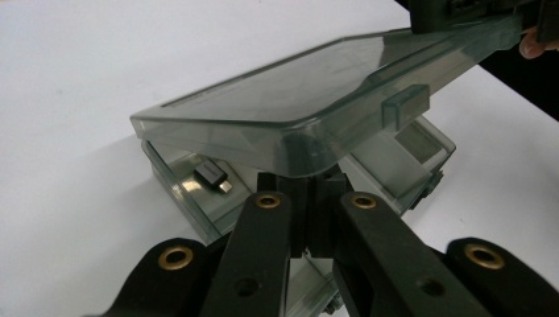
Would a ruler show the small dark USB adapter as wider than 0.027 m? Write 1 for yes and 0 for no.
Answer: 0
